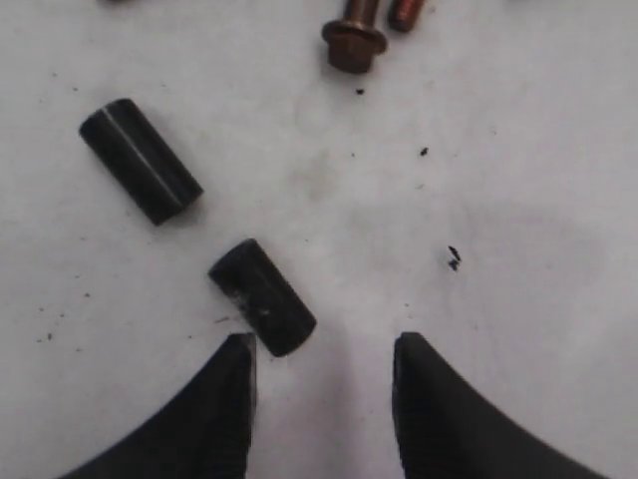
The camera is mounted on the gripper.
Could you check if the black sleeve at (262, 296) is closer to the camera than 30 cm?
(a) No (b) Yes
b
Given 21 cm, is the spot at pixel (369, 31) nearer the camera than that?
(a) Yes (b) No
a
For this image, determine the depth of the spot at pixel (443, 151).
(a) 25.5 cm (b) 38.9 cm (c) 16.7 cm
c
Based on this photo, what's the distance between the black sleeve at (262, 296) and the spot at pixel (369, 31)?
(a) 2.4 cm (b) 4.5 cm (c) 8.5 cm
c
